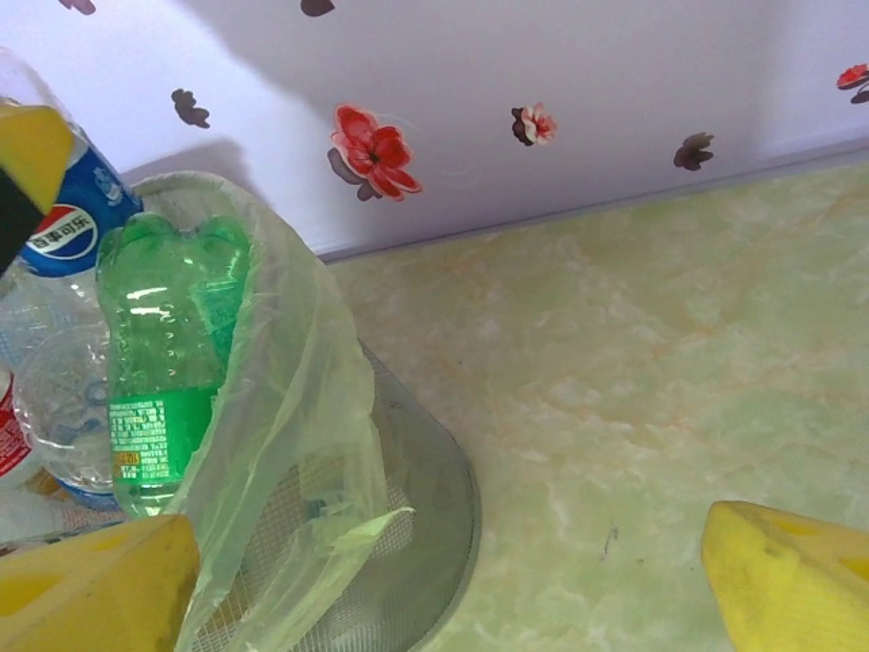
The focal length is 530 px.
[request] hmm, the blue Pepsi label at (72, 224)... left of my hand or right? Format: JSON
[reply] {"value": "left"}
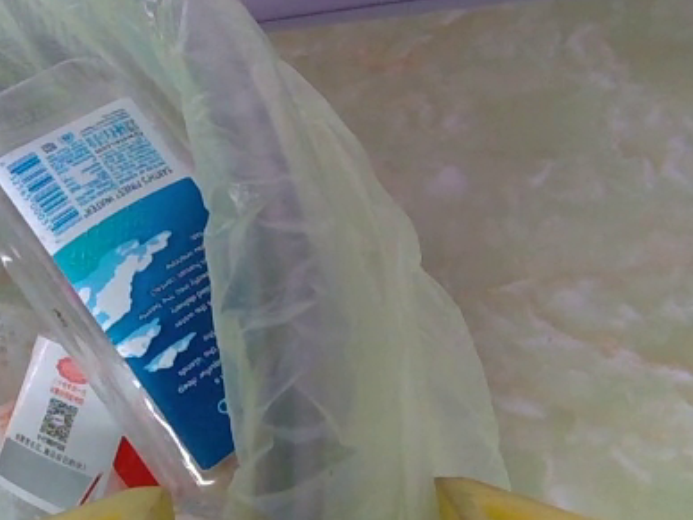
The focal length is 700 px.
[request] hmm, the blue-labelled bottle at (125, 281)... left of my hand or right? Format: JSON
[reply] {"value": "left"}
